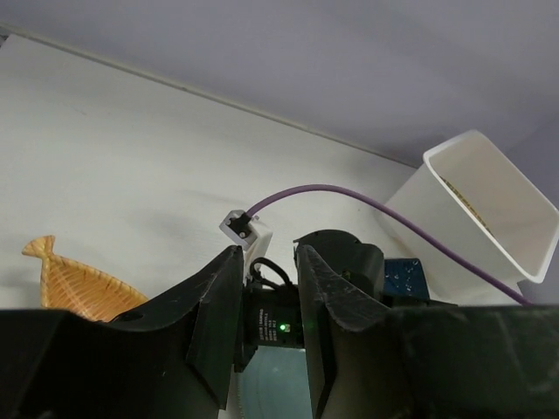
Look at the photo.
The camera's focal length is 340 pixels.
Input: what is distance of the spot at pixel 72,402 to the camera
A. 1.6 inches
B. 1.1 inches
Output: A. 1.6 inches
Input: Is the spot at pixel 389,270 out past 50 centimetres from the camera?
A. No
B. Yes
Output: B. Yes
